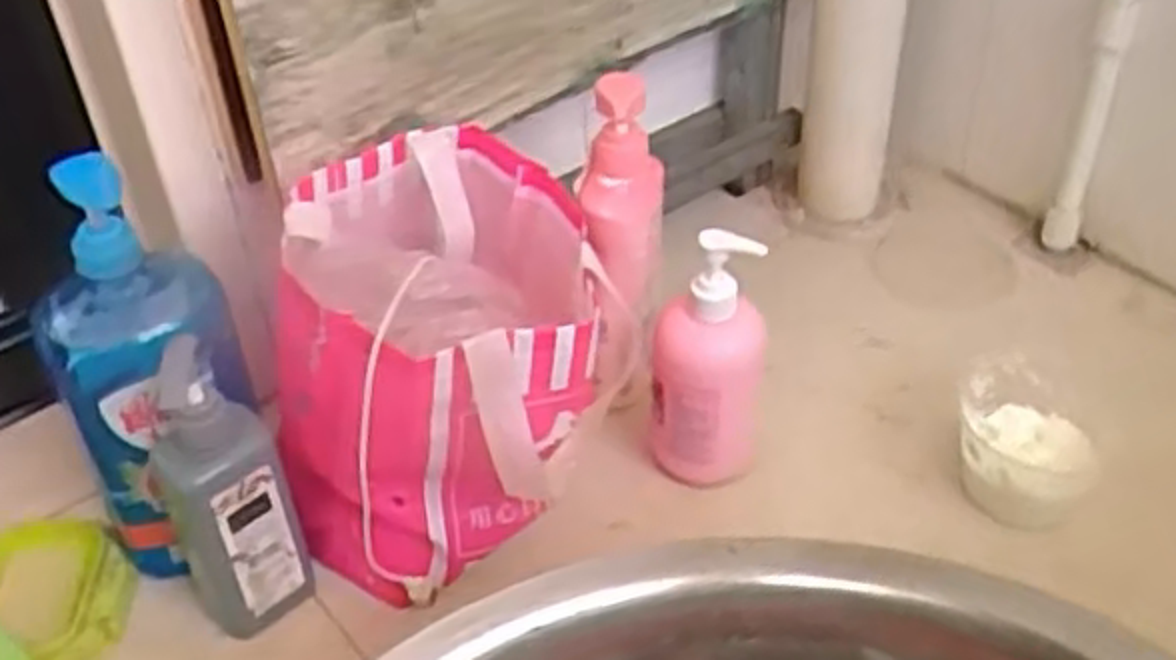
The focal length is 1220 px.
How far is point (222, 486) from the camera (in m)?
0.712
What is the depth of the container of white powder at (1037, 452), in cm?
83.4
